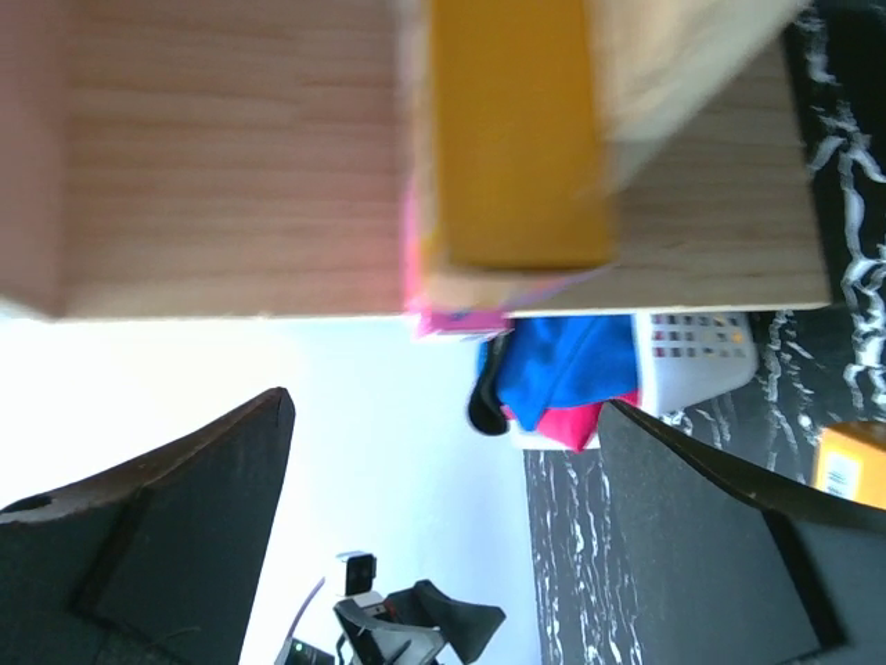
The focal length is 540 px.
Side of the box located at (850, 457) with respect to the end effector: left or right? Right.
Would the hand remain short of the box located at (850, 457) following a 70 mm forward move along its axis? No.
